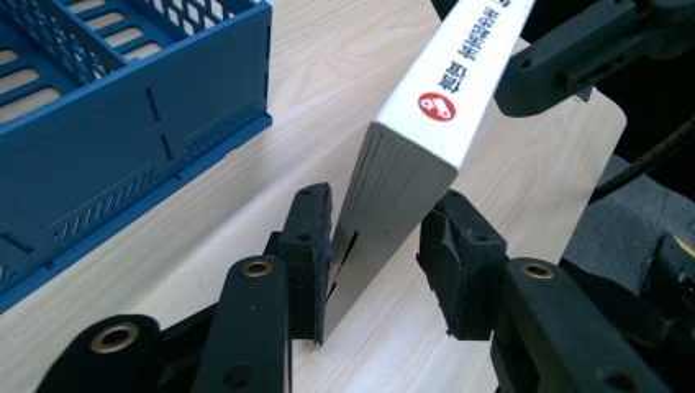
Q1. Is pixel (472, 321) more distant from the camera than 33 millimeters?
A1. Yes

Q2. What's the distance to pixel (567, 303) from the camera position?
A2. About 60 millimeters

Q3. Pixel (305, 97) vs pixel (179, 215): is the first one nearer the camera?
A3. No

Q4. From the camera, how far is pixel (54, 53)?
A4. About 230 millimeters

